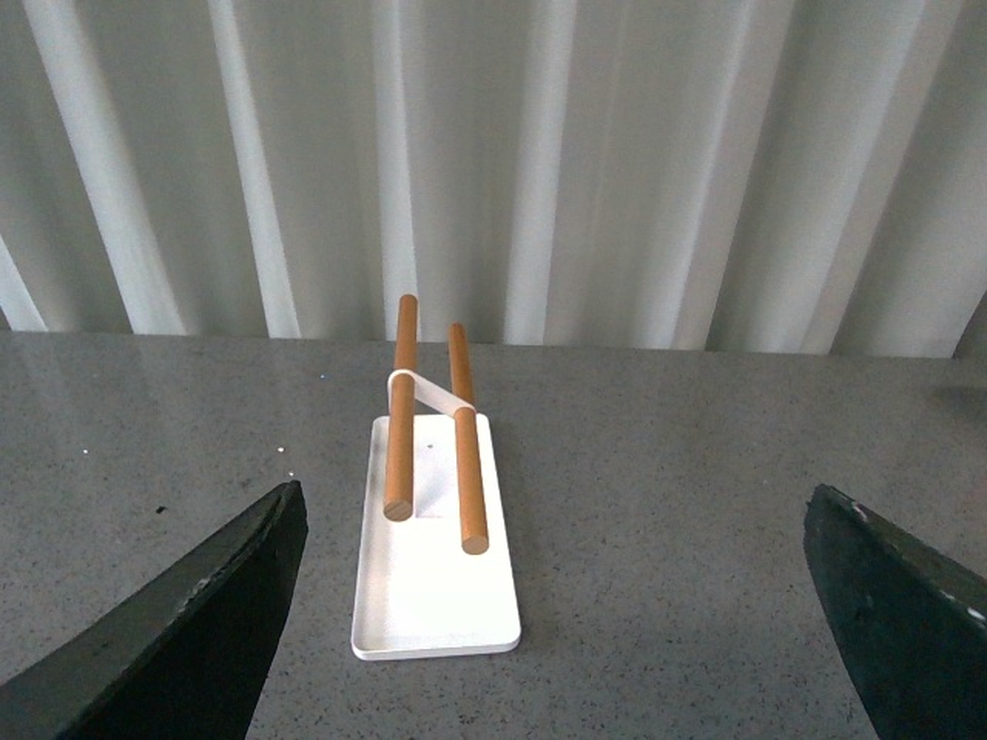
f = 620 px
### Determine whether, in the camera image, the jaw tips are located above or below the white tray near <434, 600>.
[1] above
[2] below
[1]

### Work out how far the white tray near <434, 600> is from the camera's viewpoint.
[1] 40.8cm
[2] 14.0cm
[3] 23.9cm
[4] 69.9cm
[1]

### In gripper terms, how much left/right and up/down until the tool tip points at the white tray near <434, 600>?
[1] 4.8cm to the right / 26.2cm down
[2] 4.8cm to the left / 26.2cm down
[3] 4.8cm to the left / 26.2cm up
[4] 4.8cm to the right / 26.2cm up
[2]

